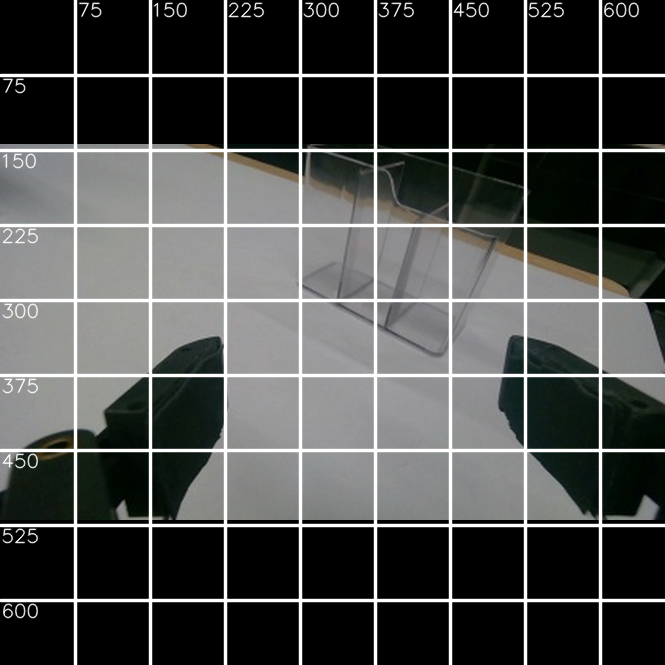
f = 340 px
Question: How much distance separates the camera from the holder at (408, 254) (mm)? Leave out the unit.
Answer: 204

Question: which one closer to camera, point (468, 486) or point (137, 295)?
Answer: point (468, 486)

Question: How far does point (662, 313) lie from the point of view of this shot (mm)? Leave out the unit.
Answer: 1543

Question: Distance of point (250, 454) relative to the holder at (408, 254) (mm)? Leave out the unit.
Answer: 141

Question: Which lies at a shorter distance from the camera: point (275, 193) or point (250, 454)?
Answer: point (250, 454)

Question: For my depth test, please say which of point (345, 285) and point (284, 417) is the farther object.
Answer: point (345, 285)

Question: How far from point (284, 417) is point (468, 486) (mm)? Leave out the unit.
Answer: 95

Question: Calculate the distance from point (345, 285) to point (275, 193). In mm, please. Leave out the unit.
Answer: 260

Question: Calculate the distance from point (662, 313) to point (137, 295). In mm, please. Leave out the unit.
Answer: 2098

